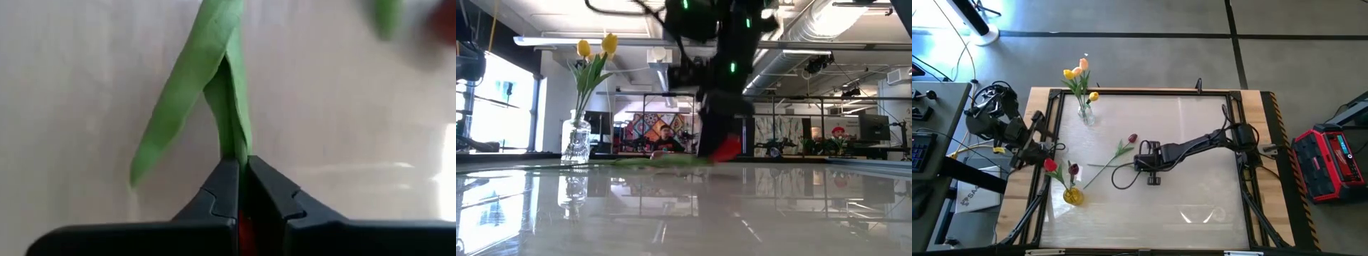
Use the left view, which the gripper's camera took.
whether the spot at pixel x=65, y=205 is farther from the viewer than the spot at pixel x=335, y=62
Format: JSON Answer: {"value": false}
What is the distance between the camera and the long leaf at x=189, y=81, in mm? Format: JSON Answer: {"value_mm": 105}
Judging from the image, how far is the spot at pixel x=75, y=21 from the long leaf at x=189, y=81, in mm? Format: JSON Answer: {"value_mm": 52}
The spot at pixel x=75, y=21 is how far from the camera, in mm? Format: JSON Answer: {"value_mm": 104}
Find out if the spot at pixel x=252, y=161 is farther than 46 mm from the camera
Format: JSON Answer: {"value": true}
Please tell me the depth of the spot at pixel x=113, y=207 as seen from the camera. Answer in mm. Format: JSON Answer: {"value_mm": 112}
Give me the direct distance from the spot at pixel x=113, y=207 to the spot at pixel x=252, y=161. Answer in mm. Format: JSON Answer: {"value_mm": 63}
